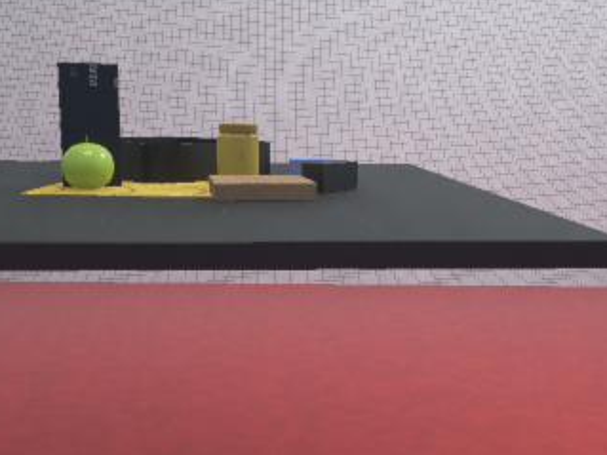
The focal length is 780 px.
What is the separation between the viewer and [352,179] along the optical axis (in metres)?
1.183

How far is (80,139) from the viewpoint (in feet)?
3.828

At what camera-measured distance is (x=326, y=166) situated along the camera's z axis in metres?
1.122

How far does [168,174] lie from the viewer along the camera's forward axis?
1245mm

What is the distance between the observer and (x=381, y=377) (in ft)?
8.715

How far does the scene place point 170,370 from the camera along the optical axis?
274.2 centimetres

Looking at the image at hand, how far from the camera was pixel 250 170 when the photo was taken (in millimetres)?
1179

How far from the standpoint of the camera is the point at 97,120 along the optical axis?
3.832 ft

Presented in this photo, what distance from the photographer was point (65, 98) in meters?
1.154
